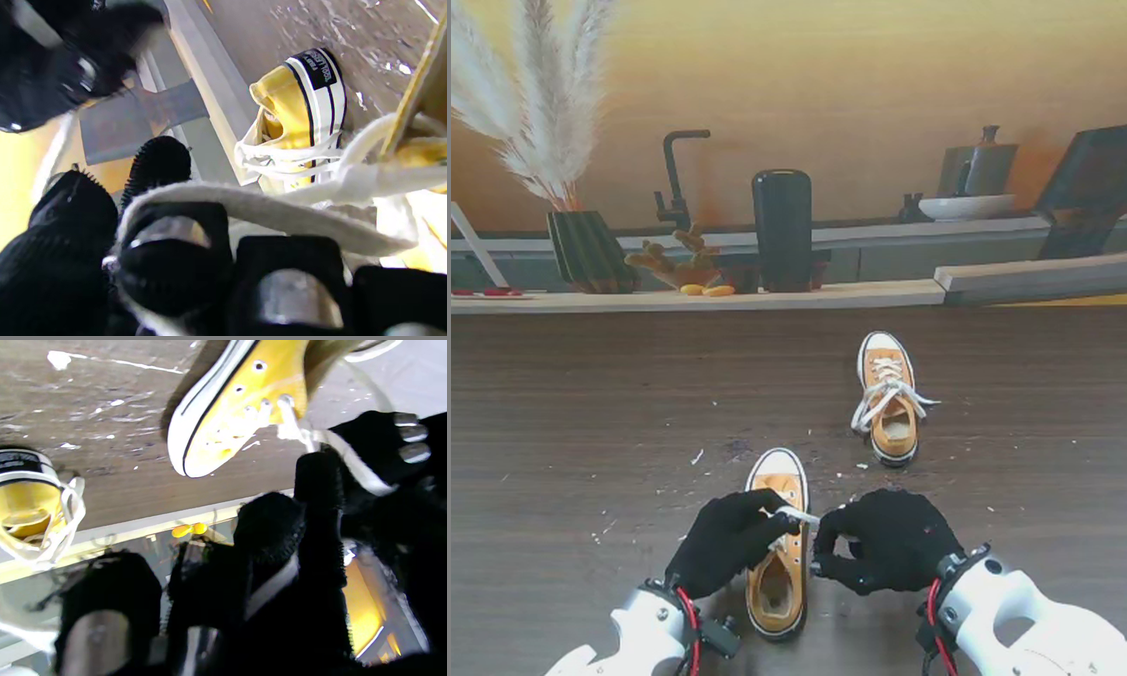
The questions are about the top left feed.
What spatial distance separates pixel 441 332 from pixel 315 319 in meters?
0.018

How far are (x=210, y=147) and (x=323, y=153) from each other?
350 mm

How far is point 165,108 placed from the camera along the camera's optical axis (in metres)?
0.720

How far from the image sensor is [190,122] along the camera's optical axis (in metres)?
0.695

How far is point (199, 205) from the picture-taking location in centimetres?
7.8

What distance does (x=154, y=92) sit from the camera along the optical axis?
0.744 metres

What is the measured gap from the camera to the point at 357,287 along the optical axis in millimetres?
67

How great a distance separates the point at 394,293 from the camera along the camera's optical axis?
6.4cm

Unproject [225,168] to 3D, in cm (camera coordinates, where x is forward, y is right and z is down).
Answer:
(64.1, 0.2, 0.0)

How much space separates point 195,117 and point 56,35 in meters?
0.567

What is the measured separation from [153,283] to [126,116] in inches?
27.18

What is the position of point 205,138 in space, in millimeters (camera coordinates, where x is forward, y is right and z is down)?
(675, -32, -50)

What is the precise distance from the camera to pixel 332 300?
2.46 inches

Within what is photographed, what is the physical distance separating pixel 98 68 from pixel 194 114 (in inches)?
22.49

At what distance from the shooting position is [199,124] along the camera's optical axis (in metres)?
0.691

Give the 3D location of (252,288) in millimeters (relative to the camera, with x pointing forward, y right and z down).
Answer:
(64, 5, 20)

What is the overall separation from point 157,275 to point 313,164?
294mm

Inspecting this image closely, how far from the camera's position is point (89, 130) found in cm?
71.6
